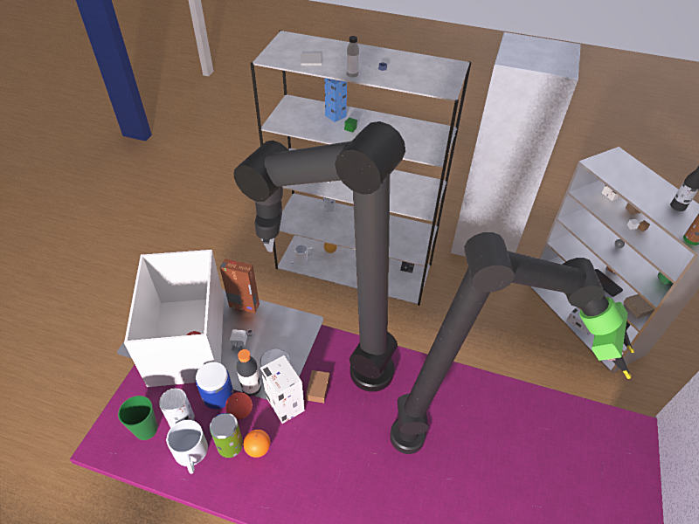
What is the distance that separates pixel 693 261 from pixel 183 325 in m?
1.847

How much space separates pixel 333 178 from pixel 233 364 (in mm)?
744

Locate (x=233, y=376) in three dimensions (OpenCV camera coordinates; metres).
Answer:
(-0.328, 0.325, 1.533)

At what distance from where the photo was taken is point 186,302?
1703 mm

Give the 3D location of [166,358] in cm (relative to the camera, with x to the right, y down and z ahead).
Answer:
(-47.8, 25.2, 141.5)

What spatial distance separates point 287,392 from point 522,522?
2.103 feet

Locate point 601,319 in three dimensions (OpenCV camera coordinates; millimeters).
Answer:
(511, 116, 1098)

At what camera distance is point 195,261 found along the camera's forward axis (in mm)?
1580

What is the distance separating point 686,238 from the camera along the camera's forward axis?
2.042 metres

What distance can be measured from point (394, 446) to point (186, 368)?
59.1cm

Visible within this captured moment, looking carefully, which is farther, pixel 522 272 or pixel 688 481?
pixel 688 481

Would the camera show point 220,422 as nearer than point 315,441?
Yes

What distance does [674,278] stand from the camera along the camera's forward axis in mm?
2146

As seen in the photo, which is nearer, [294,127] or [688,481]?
[688,481]

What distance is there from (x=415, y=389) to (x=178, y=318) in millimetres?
814

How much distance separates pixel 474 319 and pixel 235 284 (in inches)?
32.53

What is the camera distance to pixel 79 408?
2459 millimetres

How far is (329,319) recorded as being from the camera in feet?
9.249

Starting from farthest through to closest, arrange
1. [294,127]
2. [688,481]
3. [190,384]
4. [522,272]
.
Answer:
[294,127] → [190,384] → [688,481] → [522,272]

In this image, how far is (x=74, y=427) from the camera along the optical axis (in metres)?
2.398

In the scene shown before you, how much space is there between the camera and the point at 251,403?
1.435 meters

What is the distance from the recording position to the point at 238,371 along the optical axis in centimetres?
140.9

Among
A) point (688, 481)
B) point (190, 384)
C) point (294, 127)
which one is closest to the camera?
point (688, 481)
